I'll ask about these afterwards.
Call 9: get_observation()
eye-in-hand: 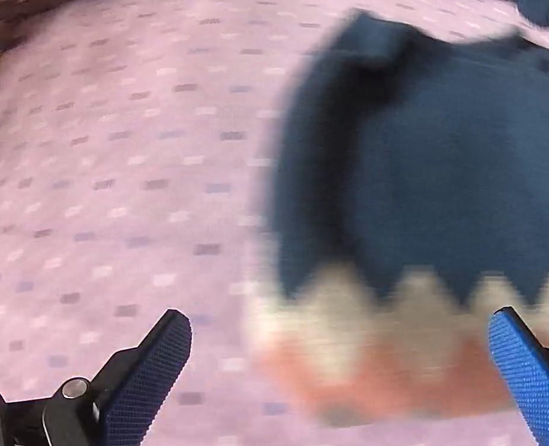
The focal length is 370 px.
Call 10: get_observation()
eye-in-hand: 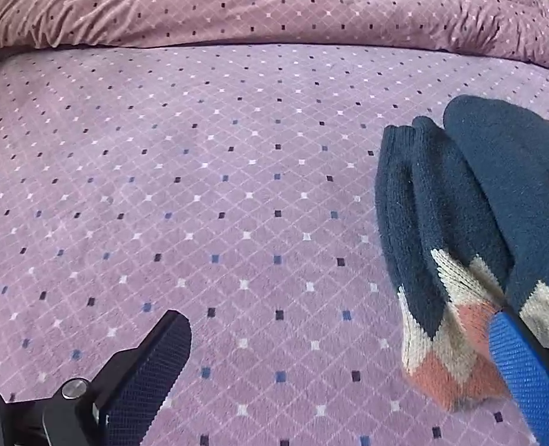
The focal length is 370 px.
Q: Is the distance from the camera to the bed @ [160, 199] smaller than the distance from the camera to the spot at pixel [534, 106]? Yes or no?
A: yes
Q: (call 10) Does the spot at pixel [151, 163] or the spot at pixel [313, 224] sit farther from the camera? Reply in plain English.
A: The spot at pixel [151, 163] is the more distant one.
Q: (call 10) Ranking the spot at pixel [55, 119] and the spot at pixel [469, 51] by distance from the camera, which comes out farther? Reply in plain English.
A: I think the spot at pixel [469, 51].
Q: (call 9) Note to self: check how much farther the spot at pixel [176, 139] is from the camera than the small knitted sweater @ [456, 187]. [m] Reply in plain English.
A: Around 0.104 metres, I think.
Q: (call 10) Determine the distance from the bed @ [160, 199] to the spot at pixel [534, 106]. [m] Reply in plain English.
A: ~0.613 metres
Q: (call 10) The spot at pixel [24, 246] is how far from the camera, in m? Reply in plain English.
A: Looks like 0.314 metres.
